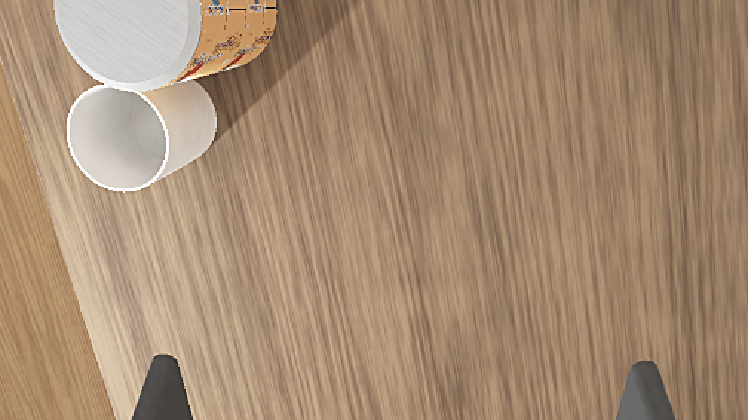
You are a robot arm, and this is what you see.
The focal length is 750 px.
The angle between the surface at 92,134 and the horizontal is 90 deg.
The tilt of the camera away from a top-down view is 18 deg.
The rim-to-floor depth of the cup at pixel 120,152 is 67 mm.
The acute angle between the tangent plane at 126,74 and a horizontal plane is 2 deg.
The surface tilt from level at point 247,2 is 90 deg.
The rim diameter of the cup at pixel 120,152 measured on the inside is 53 mm.
